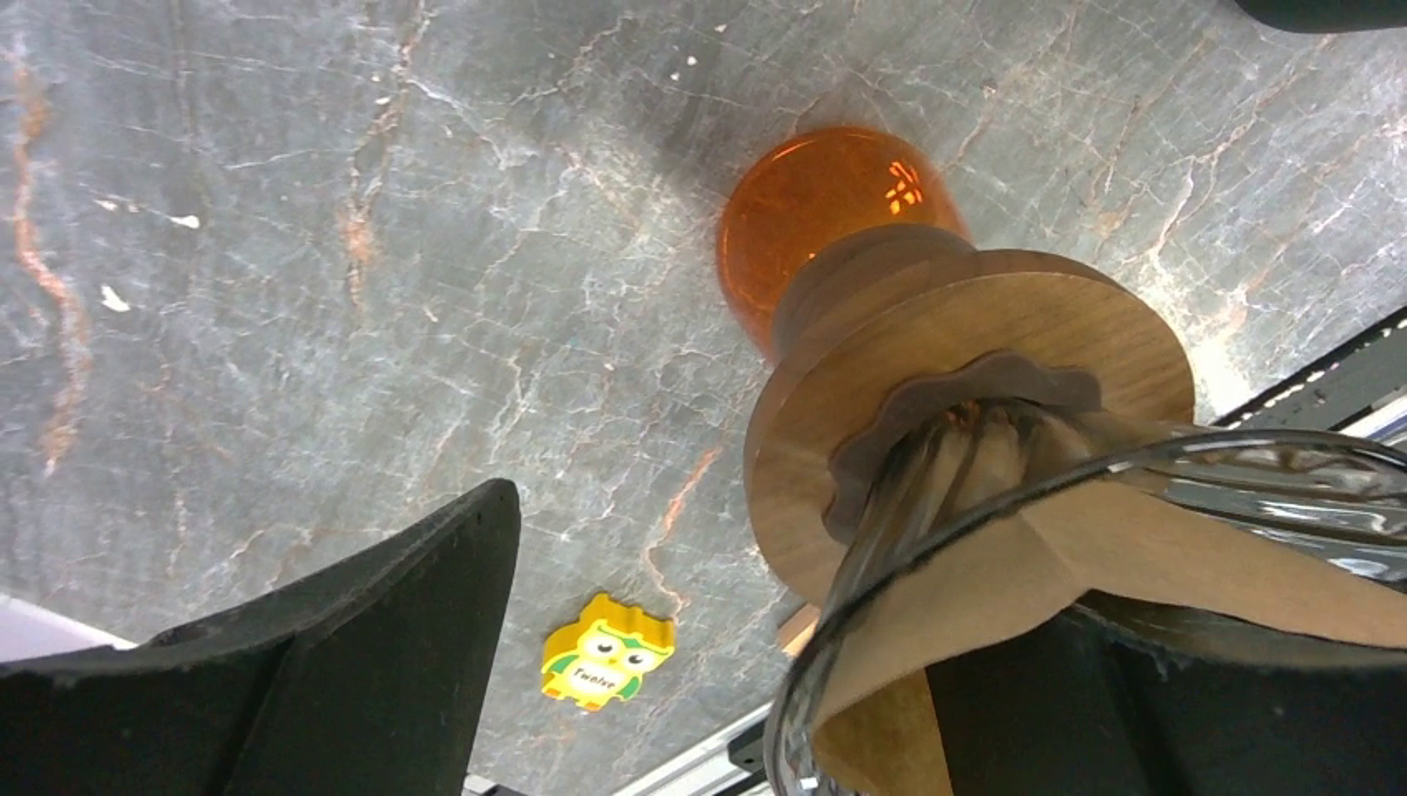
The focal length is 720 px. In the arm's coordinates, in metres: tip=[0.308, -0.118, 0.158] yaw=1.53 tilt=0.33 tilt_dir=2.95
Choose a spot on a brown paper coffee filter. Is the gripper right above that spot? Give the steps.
Brown paper coffee filter: at (1097, 539)
Where the gripper would land: (687, 247)
Offset right in the image: about 0.050 m
Offset up in the image: about 0.028 m (measured parallel to the ground, though from here the point appears below the landing spot)
Image right, in the arm's axes = (cos(yaw), sin(yaw)) = (cos(1.53), sin(1.53)) = (0.041, 0.999)
Image up, in the arm's axes = (-sin(yaw), cos(yaw)) = (-0.999, 0.041)
Move = offset right * image right + offset up * image up = 0.050 * (0.041, 0.999) + 0.028 * (-0.999, 0.041) = (-0.026, 0.051) m
New position = tip + move = (0.308, -0.118) + (-0.026, 0.051) = (0.282, -0.067) m
Distance to move = sqrt((-0.026)^2 + 0.051^2) = 0.057 m
Lined up (within 0.02 m)? 0.057 >= 0.02, so no
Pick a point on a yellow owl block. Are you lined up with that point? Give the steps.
Yellow owl block: at (613, 645)
Where the gripper would land: (687, 247)
Offset right in the image: about -0.043 m
Offset up in the image: about -0.211 m
Image right, in the arm's axes = (cos(yaw), sin(yaw)) = (cos(1.53), sin(1.53)) = (0.041, 0.999)
Image up, in the arm's axes = (-sin(yaw), cos(yaw)) = (-0.999, 0.041)
Move = offset right * image right + offset up * image up = -0.043 * (0.041, 0.999) + (-0.211) * (-0.999, 0.041) = (0.209, -0.052) m
New position = tip + move = (0.308, -0.118) + (0.209, -0.052) = (0.517, -0.170) m
Distance to move = sqrt(0.209^2 + (-0.052)^2) = 0.215 m
Lined up (within 0.02 m)? 0.215 >= 0.02, so no
